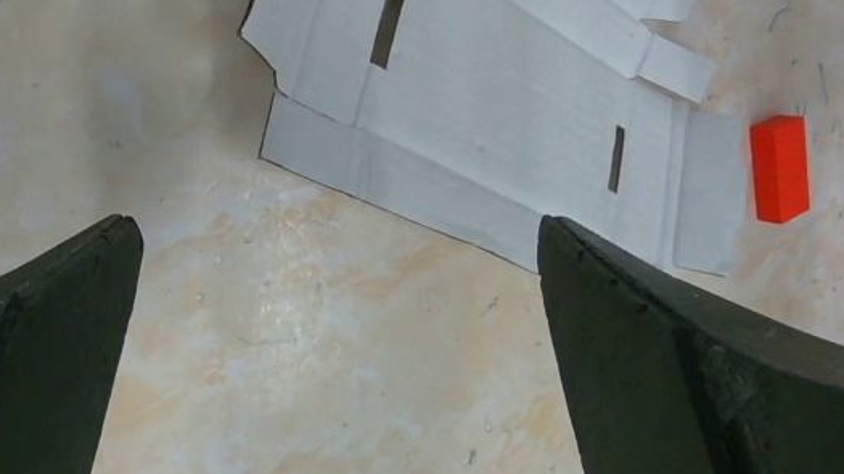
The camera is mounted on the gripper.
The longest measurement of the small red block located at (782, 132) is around 5 centimeters.
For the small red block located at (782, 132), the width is 3 centimeters.
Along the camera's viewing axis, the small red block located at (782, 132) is 34 centimeters out.
